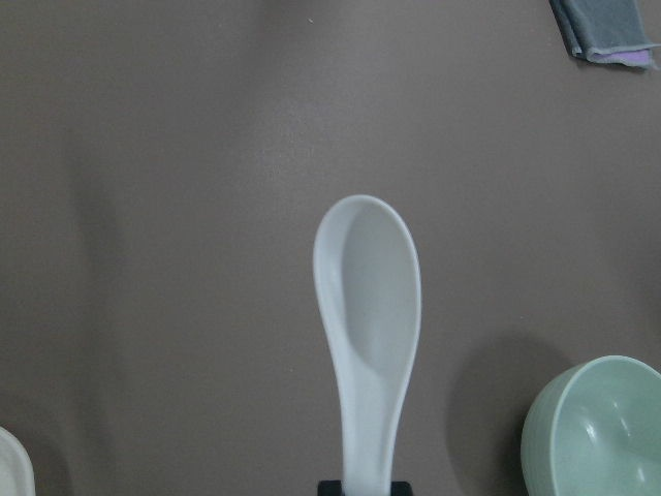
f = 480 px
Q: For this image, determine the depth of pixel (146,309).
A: 27.3 centimeters
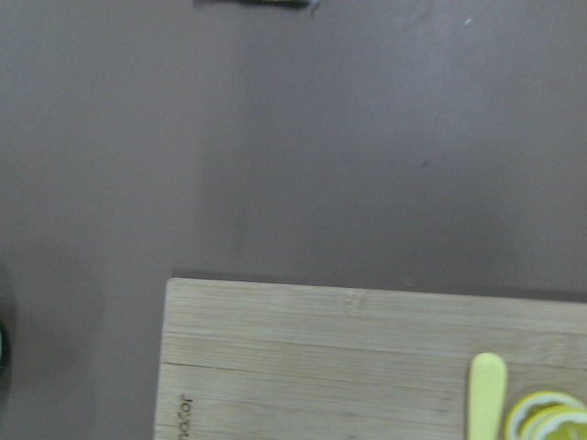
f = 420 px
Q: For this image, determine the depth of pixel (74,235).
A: 36.6 centimeters
